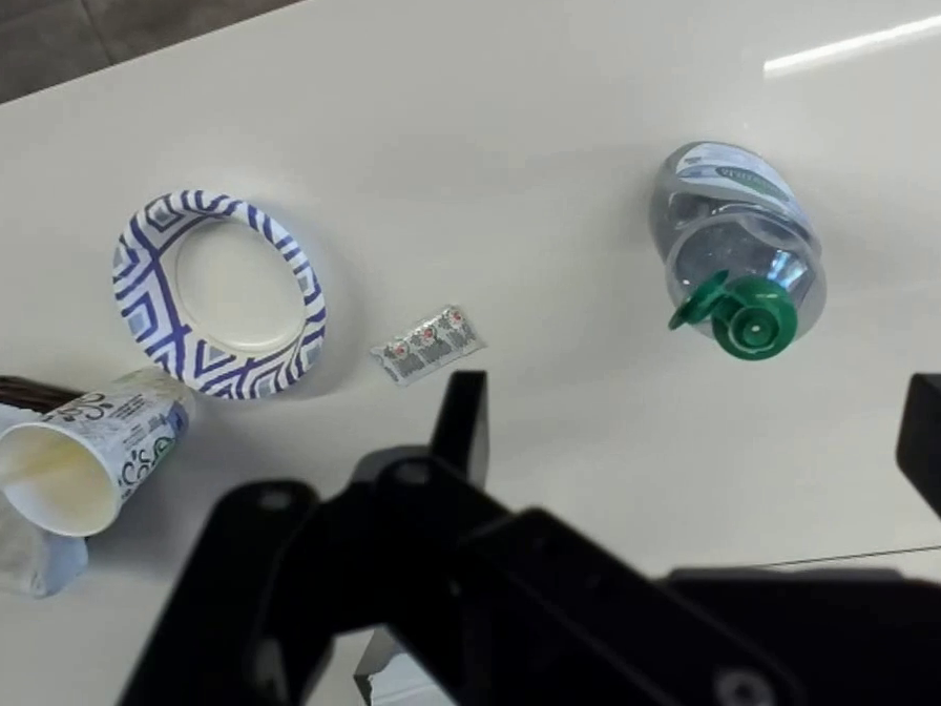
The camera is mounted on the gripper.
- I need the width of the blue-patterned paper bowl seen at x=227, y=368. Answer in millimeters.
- 154 millimeters
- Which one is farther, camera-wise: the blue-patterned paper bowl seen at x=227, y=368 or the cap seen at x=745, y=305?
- the blue-patterned paper bowl
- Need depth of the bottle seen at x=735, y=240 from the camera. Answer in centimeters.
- 32.6 centimeters
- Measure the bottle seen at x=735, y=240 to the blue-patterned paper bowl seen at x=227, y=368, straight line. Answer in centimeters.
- 41.0 centimeters
